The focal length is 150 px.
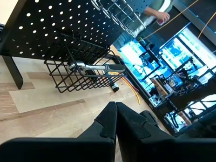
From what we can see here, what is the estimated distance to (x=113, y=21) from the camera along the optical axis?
40.0cm

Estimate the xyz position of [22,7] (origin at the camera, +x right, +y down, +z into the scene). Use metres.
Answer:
(-0.134, -0.115, 0.230)

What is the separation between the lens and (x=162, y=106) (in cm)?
79.8

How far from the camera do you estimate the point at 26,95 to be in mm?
288

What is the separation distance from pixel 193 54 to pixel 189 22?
2.640 ft

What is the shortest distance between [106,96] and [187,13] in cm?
417.1

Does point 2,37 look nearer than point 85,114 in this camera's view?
Yes

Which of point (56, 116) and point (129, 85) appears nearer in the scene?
point (56, 116)

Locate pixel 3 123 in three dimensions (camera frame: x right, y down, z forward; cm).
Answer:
(-16.1, 6.6, 22.2)

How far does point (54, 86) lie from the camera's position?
367 millimetres

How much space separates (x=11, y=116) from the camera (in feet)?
0.783

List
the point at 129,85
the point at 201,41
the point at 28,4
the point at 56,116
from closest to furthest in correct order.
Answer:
the point at 28,4 → the point at 56,116 → the point at 129,85 → the point at 201,41

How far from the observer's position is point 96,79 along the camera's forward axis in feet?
1.616

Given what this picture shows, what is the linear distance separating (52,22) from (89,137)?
28.3 cm

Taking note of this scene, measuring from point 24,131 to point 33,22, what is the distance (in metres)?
0.189

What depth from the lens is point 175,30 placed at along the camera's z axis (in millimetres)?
3899

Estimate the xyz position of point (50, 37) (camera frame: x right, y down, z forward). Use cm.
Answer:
(-12.1, -9.2, 31.1)

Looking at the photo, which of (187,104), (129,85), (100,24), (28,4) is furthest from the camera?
(129,85)

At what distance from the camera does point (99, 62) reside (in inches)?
27.15

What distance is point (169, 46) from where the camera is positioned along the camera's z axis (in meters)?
3.950

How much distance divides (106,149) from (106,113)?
49 millimetres

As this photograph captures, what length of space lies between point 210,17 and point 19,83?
174.90 inches

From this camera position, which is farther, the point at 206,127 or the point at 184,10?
the point at 184,10
